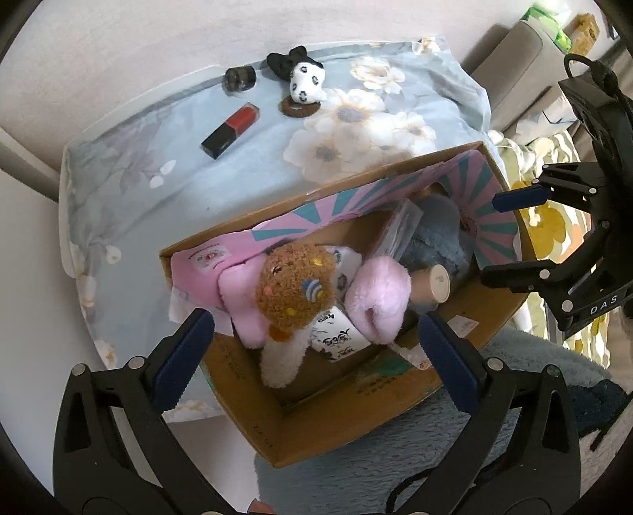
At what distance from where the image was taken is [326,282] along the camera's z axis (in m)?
0.193

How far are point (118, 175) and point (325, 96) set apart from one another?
0.974 ft

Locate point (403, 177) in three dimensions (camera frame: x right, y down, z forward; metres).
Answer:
(0.079, -0.074, 0.202)

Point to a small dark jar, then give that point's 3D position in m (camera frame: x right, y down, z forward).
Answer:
(239, 77), at (-0.102, -0.243, 0.246)

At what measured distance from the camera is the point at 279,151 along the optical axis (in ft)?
0.896

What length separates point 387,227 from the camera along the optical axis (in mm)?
237

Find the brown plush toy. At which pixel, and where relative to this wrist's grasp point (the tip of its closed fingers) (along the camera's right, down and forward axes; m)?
(295, 291), offset (-0.016, -0.010, 0.055)

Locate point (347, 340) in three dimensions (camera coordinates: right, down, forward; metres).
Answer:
(0.029, 0.075, 0.218)

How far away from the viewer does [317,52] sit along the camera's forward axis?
277 millimetres

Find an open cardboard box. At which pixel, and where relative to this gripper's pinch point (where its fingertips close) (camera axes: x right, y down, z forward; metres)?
[356, 416], offset (0.032, 0.089, 0.031)

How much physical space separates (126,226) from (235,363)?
0.204 m

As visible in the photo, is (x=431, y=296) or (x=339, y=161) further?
(x=339, y=161)

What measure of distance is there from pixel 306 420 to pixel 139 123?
16.53 inches

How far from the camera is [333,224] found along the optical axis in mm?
265

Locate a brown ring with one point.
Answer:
[290, 109]

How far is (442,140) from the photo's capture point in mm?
311

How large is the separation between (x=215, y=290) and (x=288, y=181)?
15.0 cm

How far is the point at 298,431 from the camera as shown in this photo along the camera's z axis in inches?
6.79

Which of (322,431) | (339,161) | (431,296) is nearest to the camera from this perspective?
(322,431)

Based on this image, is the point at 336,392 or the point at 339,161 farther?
the point at 339,161

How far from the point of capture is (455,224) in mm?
233
